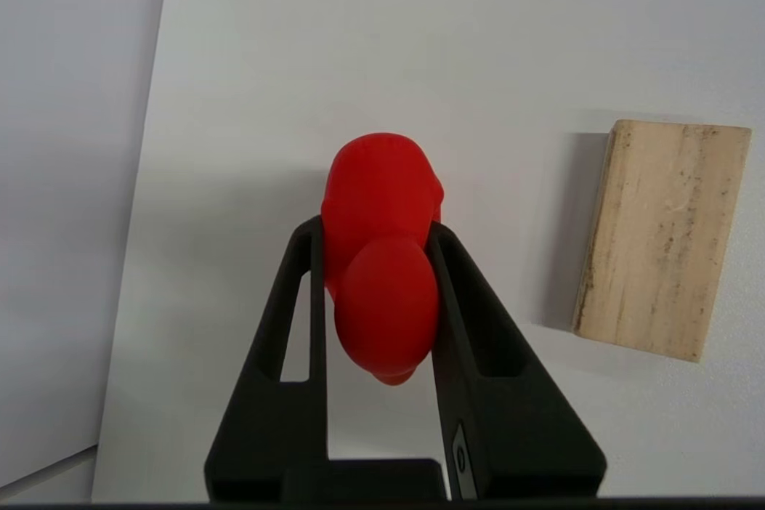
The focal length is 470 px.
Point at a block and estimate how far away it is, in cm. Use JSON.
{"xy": [661, 238], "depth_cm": 12.4}
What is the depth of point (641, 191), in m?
0.125
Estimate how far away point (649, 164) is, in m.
0.124
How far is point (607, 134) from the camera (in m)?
0.141
